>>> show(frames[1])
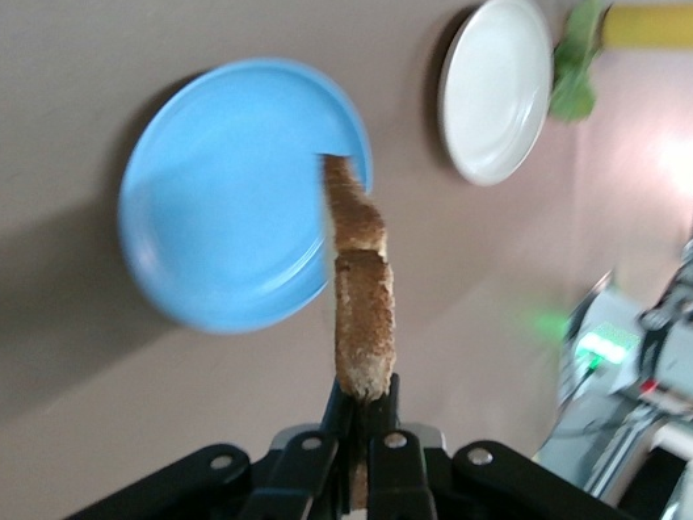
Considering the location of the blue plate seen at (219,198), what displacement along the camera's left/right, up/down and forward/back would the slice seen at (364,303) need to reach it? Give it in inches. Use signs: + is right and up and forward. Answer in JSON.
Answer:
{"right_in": -4.7, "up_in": 1.3, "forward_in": 8.9}
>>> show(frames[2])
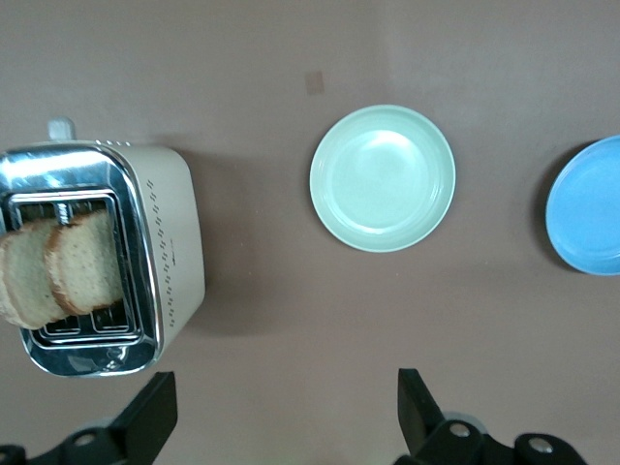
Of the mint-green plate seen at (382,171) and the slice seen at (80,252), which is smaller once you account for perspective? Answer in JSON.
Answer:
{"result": "slice"}
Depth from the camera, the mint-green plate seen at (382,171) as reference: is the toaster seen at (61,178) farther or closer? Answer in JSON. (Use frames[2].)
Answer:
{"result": "closer"}
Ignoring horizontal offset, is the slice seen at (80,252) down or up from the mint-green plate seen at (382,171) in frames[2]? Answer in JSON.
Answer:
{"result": "down"}
